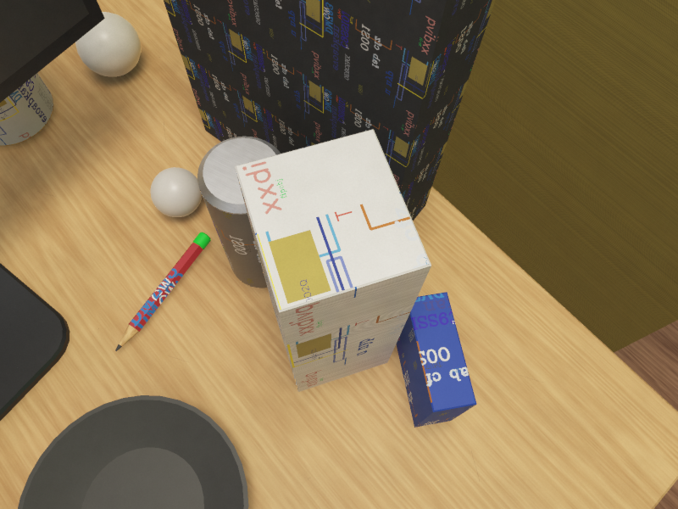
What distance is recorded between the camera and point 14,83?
0.350 m

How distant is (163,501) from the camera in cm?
38.3

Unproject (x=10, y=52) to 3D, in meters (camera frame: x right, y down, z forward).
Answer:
(-0.192, -0.118, 0.335)

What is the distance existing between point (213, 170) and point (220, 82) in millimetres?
107

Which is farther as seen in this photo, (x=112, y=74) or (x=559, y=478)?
(x=112, y=74)

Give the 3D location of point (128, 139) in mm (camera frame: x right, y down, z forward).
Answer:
(-184, -100, 500)

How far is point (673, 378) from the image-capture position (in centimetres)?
125.6

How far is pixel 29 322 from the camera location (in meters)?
0.423

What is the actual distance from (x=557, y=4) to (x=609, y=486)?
52.7 cm

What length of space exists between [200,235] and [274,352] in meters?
0.110

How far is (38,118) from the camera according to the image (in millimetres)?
488

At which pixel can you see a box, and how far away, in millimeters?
(434,362), 350 millimeters

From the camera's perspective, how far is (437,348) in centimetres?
35.3

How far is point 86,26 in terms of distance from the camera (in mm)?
370

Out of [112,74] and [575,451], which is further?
[112,74]

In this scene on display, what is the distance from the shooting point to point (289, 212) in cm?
25.8

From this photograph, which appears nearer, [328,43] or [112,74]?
[328,43]

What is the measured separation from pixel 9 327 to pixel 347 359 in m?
0.254
